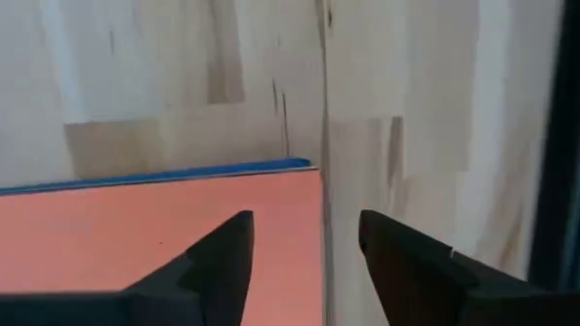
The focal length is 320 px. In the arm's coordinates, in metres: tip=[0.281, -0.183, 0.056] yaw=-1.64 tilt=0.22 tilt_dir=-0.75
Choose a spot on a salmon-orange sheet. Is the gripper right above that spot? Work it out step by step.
Salmon-orange sheet: pixel (114, 234)
Where the gripper would land: (283, 190)
Gap right in the picture ≈ -0.087 m
Gap up in the picture ≈ -0.021 m
Picture right, in the arm's axes = (cos(yaw), sin(yaw)) = (cos(-1.64), sin(-1.64)) = (-0.069, -0.998)
Picture up, in the arm's axes = (-sin(yaw), cos(yaw)) = (0.998, -0.069)
Move = gap right · picture right + gap up · picture up = -0.087 · (-0.069, -0.998) + (-0.021) · (0.998, -0.069) = (-0.015, 0.088) m
New position = tip + move = (0.281, -0.183) + (-0.015, 0.088) = (0.266, -0.095) m
Distance to move = √((-0.015)² + 0.088²) = 0.089 m
Lined up (within 0.02 m)? 0.089 ≥ 0.02, so no
